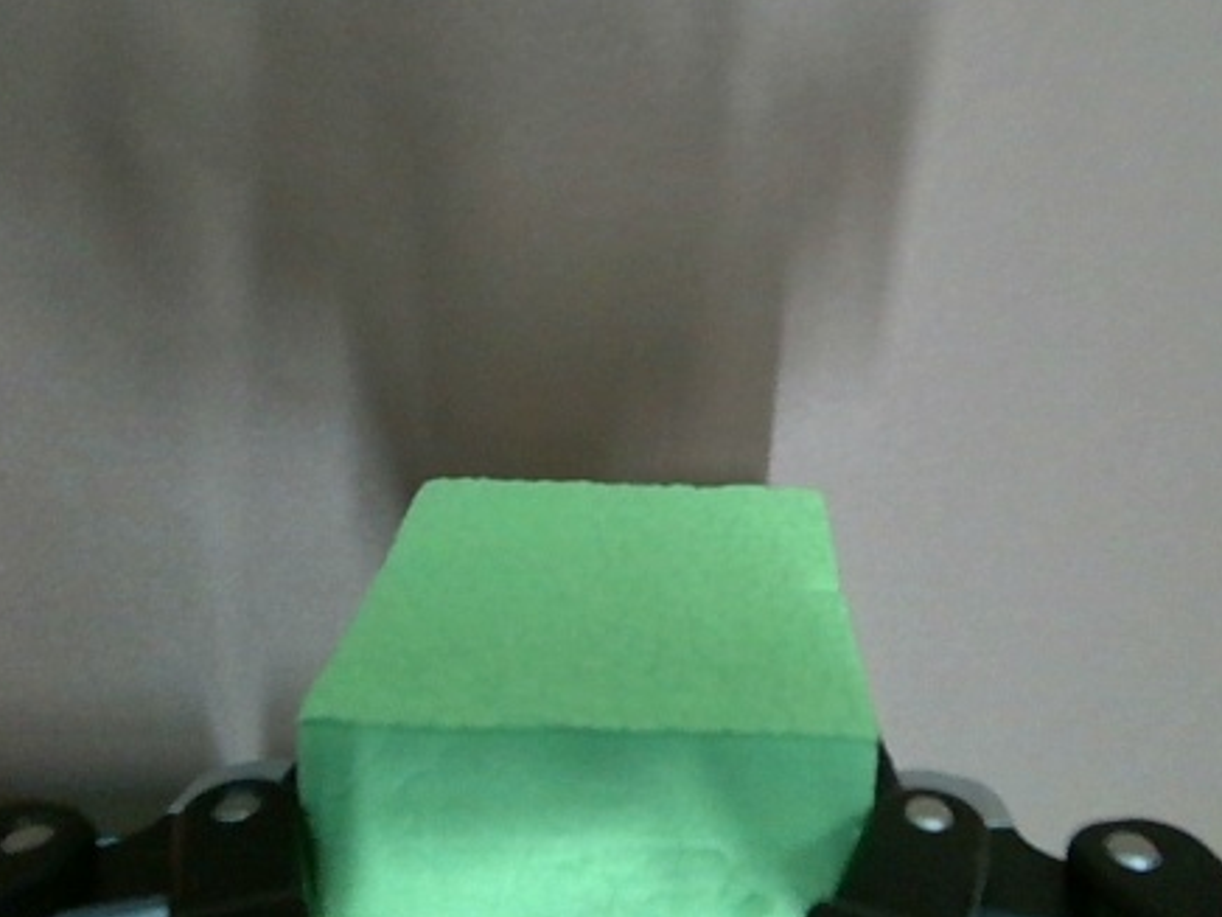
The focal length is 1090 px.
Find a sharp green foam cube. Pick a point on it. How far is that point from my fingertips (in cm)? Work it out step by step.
Where the fingertips would meet: at (613, 745), depth ≈ 16.4 cm
Sharp green foam cube: at (589, 730), depth ≈ 10.9 cm
Forward = object depth − fingertip depth = 10.9 − 16.4 = -5.5 cm
Right of the fingertips ≈ 0.1 cm
Down from the fingertips ≈ -2.2 cm
Total distance = √(forward² + right² + down²) = √((-5.5)² + 0.1² + (-2.2)²) = 5.9 cm
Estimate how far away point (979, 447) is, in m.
0.20
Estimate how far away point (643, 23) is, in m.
0.16
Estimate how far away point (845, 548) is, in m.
0.20
